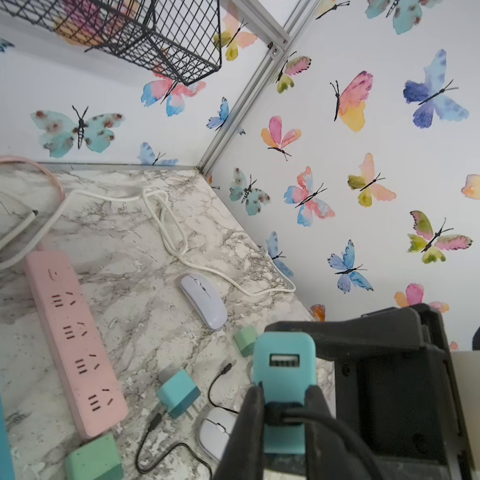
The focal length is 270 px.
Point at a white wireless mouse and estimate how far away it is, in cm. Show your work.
Position in the image: (200, 292)
Opposite edges: (188, 274), (223, 325)
Size in the image = √((223 - 188)² + (325 - 274)²) = 62 px
Actual size ≈ 11.2 cm
Distance = focal length × actual size / size in the image = 270 × 11.2 / 62 = 48.8 cm
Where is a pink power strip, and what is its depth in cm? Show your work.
Position in the image: (91, 384)
Opposite edges: (45, 250), (106, 429)
Size in the image = √((106 - 45)² + (429 - 250)²) = 189 px
Actual size ≈ 23.0 cm
Distance = focal length × actual size / size in the image = 270 × 23.0 / 189 = 32.9 cm
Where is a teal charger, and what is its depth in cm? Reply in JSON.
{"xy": [286, 351], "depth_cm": 9.8}
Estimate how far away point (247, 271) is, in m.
0.678
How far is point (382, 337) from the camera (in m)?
0.119
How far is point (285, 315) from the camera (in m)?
0.679
